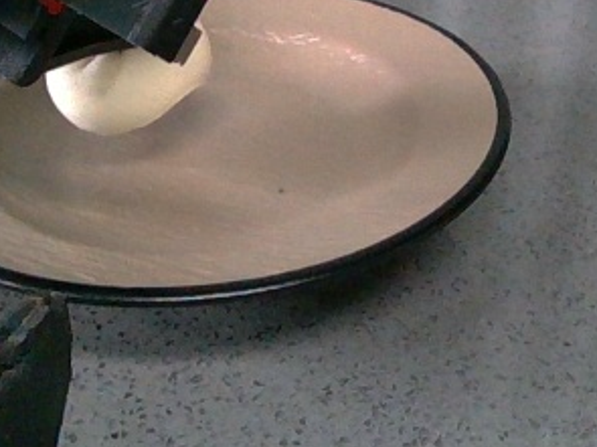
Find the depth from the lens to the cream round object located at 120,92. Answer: 28.9 cm
